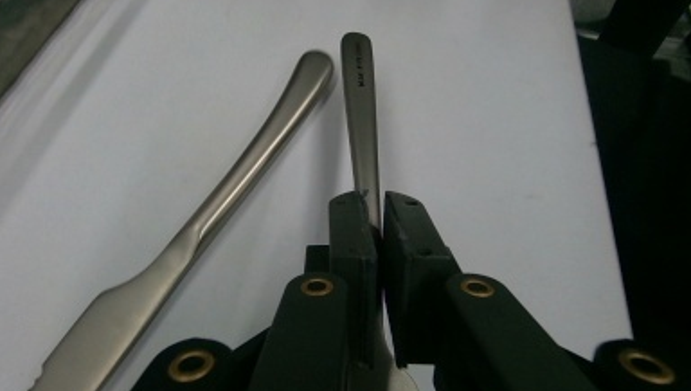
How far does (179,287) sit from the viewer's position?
0.445ft

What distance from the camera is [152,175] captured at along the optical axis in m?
0.158

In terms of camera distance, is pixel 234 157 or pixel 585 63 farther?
pixel 585 63

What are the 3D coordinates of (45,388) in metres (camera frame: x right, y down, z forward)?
(-0.092, 0.059, 0.116)

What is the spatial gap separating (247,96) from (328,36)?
0.057m

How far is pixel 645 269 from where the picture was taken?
21.4cm

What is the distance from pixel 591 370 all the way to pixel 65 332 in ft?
0.484

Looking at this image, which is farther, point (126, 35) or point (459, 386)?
point (126, 35)

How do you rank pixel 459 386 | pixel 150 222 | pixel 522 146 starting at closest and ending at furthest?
pixel 459 386
pixel 150 222
pixel 522 146

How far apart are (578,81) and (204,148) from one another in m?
0.184

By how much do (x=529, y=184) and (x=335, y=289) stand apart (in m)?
0.127

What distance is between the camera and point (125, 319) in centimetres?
12.9

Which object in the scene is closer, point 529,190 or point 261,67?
point 529,190

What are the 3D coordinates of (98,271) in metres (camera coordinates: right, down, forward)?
(-0.089, 0.027, 0.137)

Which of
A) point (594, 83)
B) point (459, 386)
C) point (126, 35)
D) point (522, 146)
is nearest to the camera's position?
point (459, 386)

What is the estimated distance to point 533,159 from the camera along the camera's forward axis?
17.2cm

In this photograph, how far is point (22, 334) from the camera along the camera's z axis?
4.93 inches

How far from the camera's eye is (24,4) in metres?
0.172

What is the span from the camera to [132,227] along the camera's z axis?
146 mm

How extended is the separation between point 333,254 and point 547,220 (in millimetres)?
115

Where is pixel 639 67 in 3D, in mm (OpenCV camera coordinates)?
(214, -93, 287)

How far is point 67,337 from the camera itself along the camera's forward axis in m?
0.125

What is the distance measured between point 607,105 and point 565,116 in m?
0.112
